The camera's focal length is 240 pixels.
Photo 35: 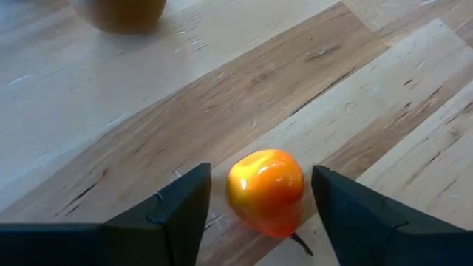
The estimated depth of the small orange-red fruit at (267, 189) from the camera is 0.090 metres.
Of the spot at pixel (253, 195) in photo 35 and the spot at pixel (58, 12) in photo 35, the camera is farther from the spot at pixel (58, 12) in photo 35.
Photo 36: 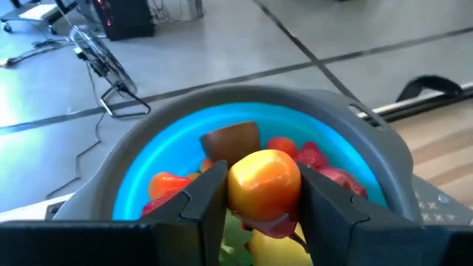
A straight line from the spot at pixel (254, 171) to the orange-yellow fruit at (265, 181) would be 0.005 metres long.
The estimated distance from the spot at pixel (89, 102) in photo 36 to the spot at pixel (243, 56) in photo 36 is 1.394 metres.
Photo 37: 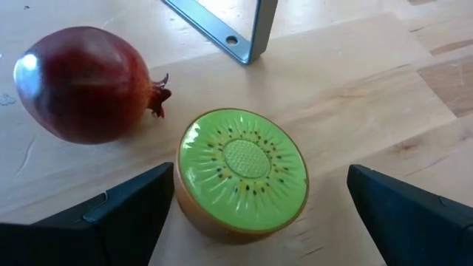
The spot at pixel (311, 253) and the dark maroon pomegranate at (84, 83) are 0.110 metres apart.
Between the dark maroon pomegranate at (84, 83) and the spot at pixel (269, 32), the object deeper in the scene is the spot at pixel (269, 32).
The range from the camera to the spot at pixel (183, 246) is 0.098 metres.
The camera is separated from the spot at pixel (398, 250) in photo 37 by 0.075 metres.
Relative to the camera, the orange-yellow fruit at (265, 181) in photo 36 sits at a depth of 0.083 metres.
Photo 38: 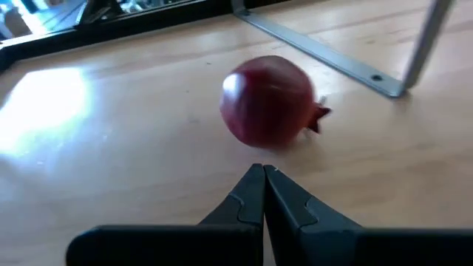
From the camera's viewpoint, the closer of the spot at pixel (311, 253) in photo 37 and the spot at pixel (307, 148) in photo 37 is the spot at pixel (311, 253) in photo 37.
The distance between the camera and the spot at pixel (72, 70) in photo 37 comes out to 0.082 metres.
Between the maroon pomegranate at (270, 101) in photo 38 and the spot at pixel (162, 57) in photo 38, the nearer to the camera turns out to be the maroon pomegranate at (270, 101) in photo 38.
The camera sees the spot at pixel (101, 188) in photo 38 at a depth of 0.132 metres.
